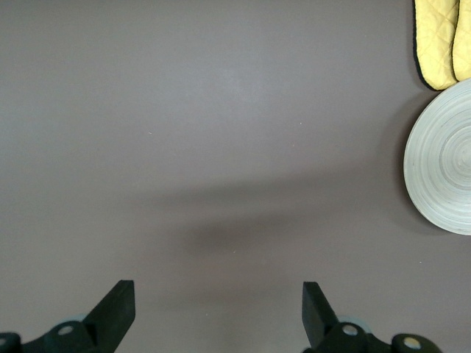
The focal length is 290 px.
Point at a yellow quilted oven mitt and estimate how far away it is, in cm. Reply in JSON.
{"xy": [436, 15], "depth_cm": 49.1}
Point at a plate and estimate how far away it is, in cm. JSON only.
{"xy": [437, 157], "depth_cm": 53.2}
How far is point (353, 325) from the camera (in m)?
0.107
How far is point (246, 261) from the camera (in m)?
0.574
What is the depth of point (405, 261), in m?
0.586
